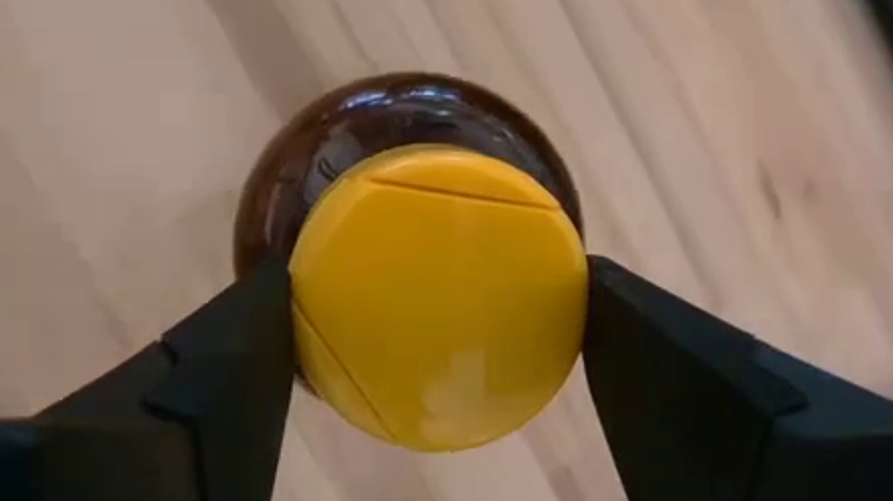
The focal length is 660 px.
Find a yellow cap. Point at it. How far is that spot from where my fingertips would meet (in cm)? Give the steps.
Where the fingertips would meet: at (445, 282), depth ~ 10.9 cm
Yellow cap: at (437, 257), depth ~ 9.5 cm
Forward = object depth - fingertip depth = 9.5 - 10.9 = -1.4 cm
Right of the fingertips ~ -0.2 cm
Down from the fingertips ~ -0.6 cm
Distance = sqrt(forward**2 + right**2 + down**2) = sqrt((-1.4)**2 + (-0.2)**2 + (-0.6)**2) = 1.5 cm
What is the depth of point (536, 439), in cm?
32.3
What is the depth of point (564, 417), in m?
0.323
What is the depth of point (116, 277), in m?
0.308
